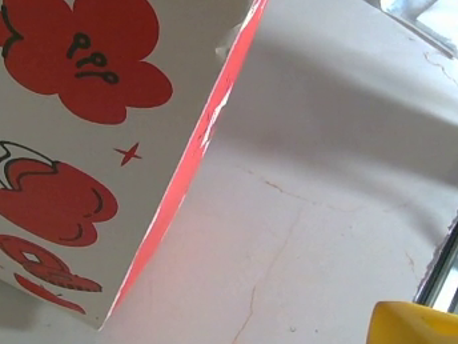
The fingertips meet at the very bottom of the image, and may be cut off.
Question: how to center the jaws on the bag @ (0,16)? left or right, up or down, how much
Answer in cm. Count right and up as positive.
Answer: -4.2, +4.3

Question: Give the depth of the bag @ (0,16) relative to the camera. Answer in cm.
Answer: 12.5

